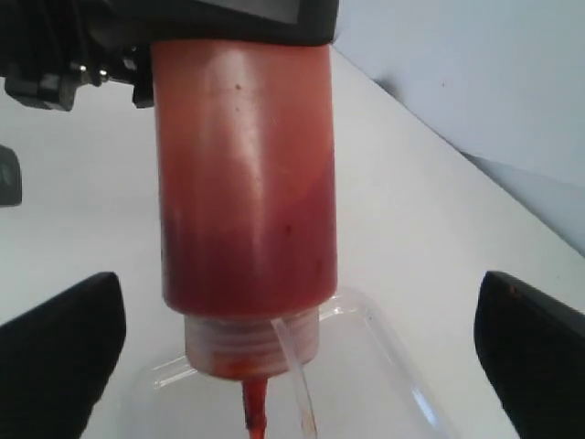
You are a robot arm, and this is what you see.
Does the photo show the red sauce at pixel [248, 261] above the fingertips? yes
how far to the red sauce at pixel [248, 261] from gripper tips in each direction 1.2cm left; 2.2cm up; 0.3cm back
